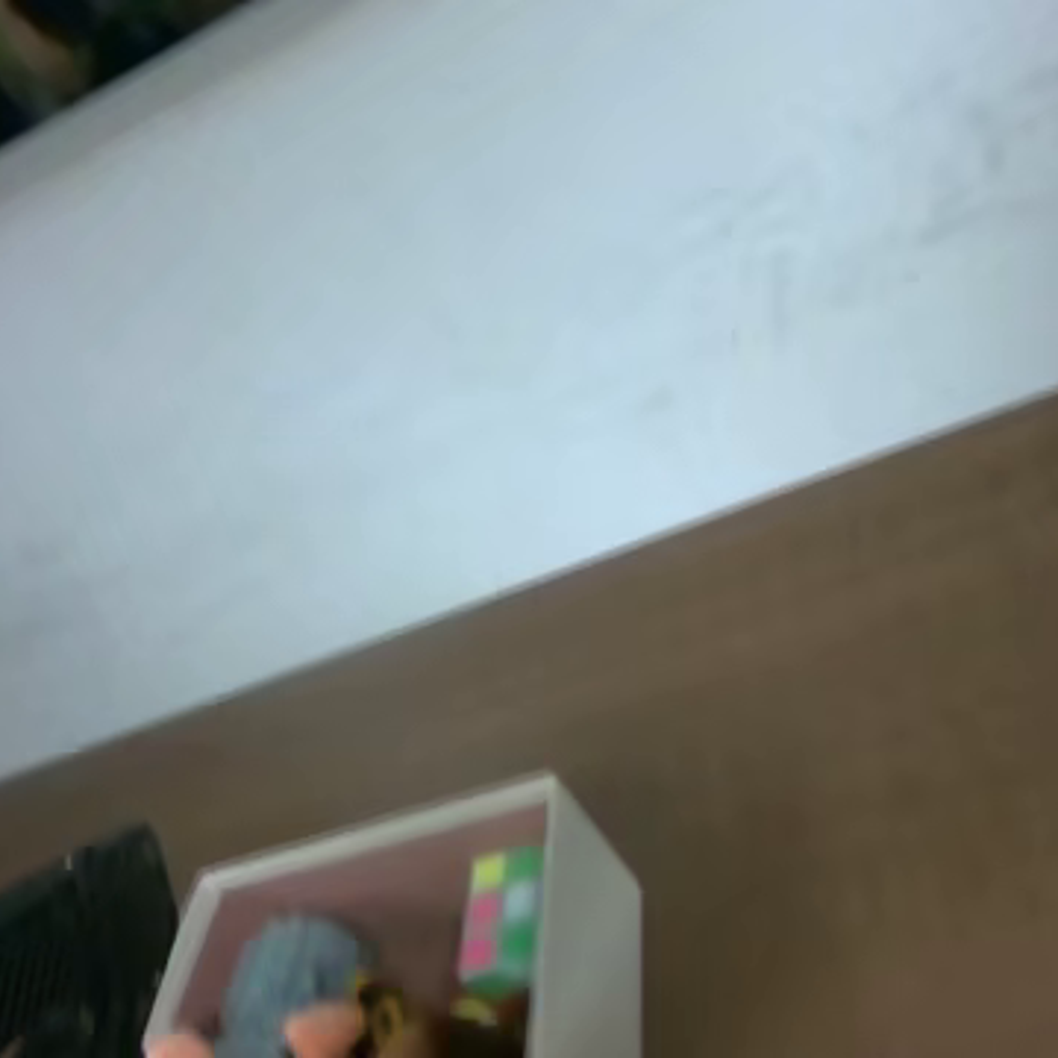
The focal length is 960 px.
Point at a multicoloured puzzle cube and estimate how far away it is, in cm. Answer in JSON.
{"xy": [504, 883], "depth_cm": 41.4}
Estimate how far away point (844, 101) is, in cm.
51.0
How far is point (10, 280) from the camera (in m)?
0.56
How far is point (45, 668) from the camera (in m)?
0.74
